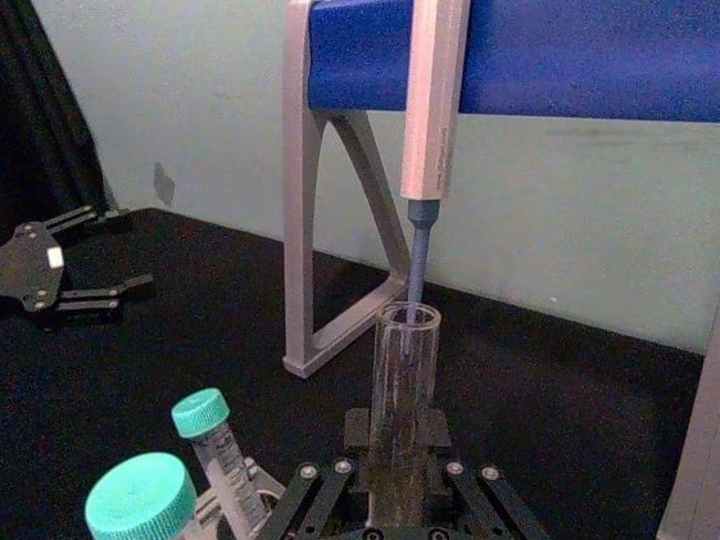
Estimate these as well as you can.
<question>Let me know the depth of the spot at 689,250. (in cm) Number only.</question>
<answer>35.3</answer>
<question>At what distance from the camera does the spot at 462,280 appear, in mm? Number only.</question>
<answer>497</answer>
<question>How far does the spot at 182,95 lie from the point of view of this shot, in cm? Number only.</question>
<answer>67.4</answer>
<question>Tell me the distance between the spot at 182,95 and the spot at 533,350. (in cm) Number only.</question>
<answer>55.1</answer>
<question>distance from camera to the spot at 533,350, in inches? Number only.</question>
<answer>15.9</answer>
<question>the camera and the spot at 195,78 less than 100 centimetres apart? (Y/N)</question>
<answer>Y</answer>
